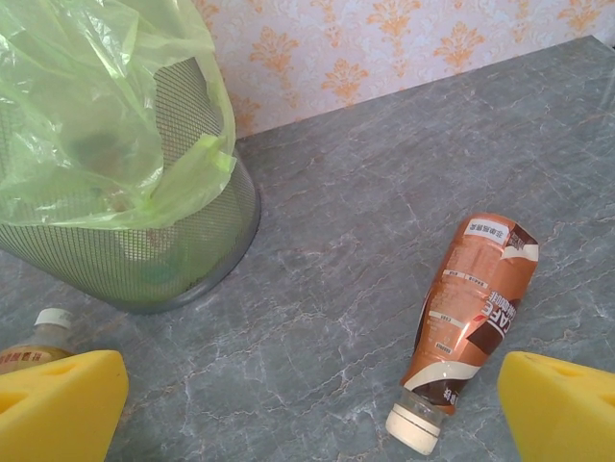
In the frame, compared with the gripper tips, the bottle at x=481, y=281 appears higher.
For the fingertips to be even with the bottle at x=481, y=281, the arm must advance 13.7 cm.
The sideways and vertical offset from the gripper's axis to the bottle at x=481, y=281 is 11.2 cm to the right and 6.7 cm down.
